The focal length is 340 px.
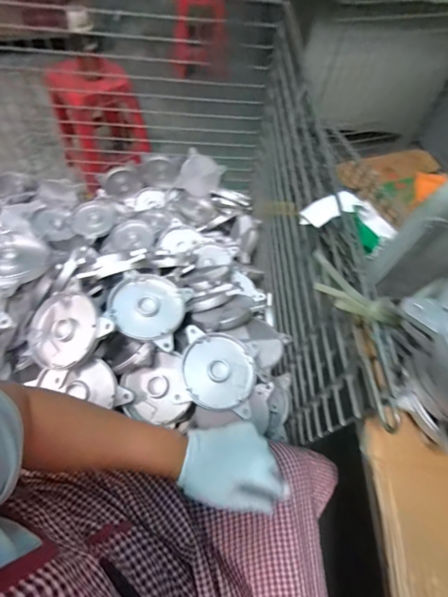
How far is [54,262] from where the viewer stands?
63.1 cm

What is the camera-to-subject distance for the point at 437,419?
0.37 meters

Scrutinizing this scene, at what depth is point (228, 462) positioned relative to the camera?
16.19 inches

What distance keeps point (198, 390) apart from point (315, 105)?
1328 millimetres

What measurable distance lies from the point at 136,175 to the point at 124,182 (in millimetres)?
52

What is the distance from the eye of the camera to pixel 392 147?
1709mm

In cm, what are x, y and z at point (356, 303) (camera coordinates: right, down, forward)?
(15.0, 0.5, 38.1)

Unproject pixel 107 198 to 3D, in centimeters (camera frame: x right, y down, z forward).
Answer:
(-43.3, -37.4, 126.1)

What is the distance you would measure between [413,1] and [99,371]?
1.63 metres

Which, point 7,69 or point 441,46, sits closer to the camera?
point 7,69

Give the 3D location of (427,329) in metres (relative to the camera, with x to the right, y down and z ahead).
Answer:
(0.180, 0.028, 0.299)

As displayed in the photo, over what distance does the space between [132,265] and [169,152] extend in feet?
2.27

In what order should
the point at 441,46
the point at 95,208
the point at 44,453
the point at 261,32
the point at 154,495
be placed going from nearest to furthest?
the point at 44,453
the point at 154,495
the point at 261,32
the point at 95,208
the point at 441,46

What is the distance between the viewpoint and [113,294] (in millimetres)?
644

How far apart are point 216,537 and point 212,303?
0.42m

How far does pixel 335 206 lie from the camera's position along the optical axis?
1.582 feet

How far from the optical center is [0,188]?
4.082 ft

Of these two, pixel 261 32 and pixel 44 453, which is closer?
pixel 44 453

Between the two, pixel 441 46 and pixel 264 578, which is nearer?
pixel 264 578

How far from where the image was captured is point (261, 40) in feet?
3.06

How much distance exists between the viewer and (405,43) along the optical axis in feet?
4.43

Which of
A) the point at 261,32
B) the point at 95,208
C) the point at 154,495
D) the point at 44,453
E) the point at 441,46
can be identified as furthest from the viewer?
the point at 441,46

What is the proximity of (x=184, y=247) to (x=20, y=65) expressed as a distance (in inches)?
32.36
